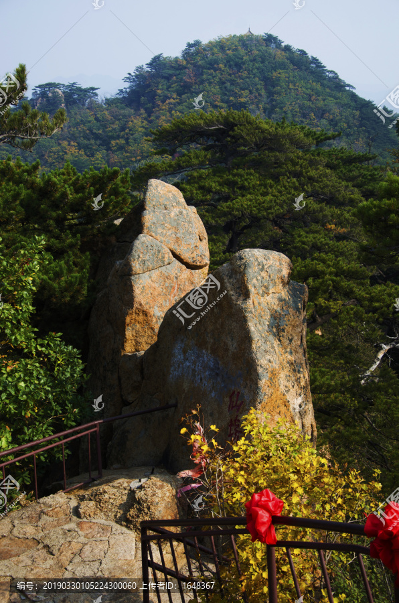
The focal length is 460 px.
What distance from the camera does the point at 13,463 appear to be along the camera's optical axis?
5.92 meters

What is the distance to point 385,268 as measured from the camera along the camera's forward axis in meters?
15.1

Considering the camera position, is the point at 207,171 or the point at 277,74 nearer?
the point at 207,171

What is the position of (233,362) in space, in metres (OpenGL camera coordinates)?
(0.36, -0.64, -4.80)

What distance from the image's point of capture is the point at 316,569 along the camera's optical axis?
117 inches

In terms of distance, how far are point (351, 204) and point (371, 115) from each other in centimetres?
2432

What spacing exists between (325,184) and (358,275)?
25.7 ft

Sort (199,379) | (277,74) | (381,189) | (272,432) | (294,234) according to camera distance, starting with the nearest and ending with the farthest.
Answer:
(272,432)
(199,379)
(381,189)
(294,234)
(277,74)

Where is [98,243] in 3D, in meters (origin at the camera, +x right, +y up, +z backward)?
(-1.98, 1.13, -8.93)

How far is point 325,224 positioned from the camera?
54.4 ft

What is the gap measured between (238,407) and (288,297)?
4.49 feet

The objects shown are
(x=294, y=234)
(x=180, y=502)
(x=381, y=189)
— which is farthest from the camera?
(x=294, y=234)

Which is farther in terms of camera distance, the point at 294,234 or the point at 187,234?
the point at 294,234

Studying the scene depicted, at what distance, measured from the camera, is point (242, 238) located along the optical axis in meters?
16.8

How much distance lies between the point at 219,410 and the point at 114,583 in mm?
1825

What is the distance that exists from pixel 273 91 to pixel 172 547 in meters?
47.6

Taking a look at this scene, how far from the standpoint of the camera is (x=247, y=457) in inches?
121

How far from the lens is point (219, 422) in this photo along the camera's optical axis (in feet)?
15.4

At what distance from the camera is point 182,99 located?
40500 millimetres

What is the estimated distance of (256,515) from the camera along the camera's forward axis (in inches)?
69.1

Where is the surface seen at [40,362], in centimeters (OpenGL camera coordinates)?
(-247, -95, -708)

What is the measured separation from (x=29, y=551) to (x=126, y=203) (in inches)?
246

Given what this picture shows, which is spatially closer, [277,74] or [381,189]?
[381,189]
